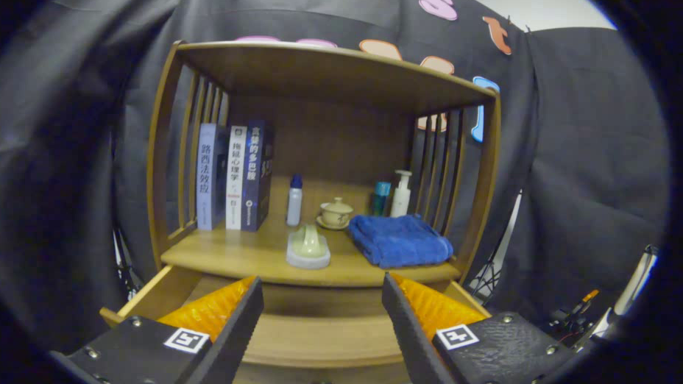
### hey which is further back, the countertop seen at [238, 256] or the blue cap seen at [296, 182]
blue cap

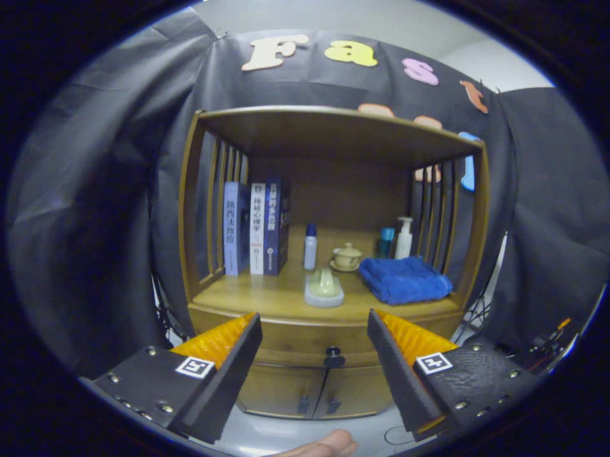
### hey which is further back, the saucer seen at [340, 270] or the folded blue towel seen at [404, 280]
saucer

